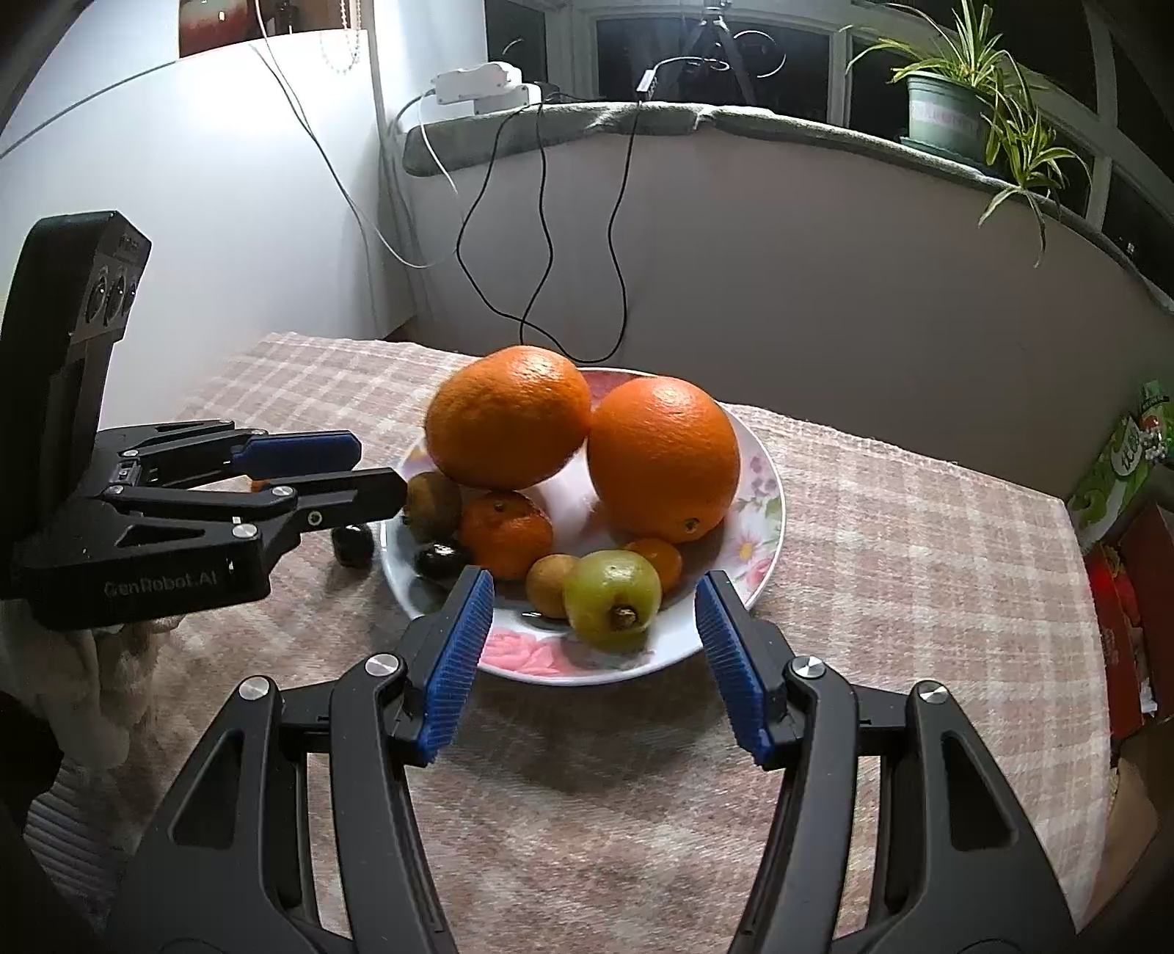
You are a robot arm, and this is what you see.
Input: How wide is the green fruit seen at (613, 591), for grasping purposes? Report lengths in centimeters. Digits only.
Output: 3.3
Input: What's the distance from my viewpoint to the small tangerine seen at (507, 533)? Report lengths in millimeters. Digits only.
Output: 171
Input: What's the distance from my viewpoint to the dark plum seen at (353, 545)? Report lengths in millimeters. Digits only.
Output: 193
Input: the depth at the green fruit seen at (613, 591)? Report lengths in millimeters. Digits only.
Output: 138
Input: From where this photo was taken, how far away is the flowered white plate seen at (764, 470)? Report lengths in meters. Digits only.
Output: 0.196
